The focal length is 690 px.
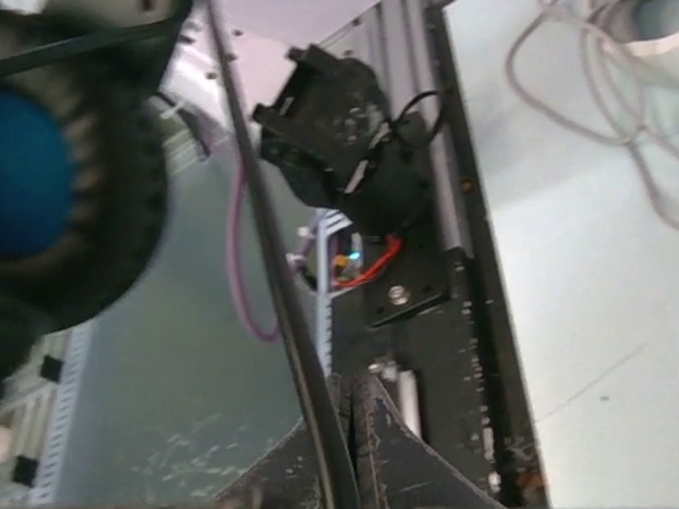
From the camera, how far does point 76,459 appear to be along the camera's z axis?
673mm

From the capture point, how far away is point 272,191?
682mm

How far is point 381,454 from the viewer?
92mm

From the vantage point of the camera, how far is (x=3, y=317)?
0.197 metres

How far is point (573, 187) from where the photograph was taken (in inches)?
18.06

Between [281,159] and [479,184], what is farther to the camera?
[479,184]

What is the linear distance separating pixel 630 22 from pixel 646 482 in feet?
1.002

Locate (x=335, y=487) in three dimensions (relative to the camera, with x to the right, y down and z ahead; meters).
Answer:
(0.000, 0.029, 0.082)

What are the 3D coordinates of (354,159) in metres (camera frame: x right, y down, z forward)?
(0.010, -0.061, 0.445)

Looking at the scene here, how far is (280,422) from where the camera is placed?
0.516 metres

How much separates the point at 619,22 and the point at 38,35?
0.382 meters

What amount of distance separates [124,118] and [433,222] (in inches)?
12.50

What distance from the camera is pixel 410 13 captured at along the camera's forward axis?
706 mm

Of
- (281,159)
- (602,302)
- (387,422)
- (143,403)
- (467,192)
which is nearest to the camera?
(387,422)

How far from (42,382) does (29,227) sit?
63.0 centimetres

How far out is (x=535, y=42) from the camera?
0.560 m

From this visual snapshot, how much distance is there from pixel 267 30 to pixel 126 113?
0.585 meters

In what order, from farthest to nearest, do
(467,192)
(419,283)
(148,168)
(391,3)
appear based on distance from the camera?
(391,3) > (467,192) > (419,283) > (148,168)

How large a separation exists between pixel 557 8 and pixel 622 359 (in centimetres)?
31.6

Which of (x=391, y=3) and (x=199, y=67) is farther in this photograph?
(x=391, y=3)

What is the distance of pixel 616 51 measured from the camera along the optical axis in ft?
1.414

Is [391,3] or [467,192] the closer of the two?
[467,192]

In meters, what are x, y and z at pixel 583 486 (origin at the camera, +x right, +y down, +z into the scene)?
(0.129, 0.123, 0.351)
